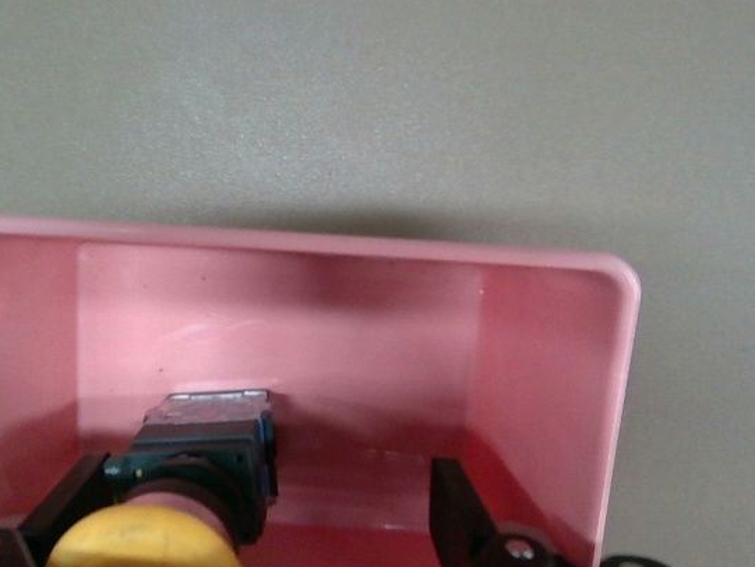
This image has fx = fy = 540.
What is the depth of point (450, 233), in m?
0.17
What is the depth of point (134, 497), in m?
0.12
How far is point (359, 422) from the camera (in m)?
0.18
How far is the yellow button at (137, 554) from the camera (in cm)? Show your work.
Real span ≈ 3.4 cm
Opposite edges: (50, 554), (236, 554)
Span in the image = 236 - 50 = 186 px
Depth = focal length × real span / span in the image = 540 × 3.4 / 186 = 9.9 cm
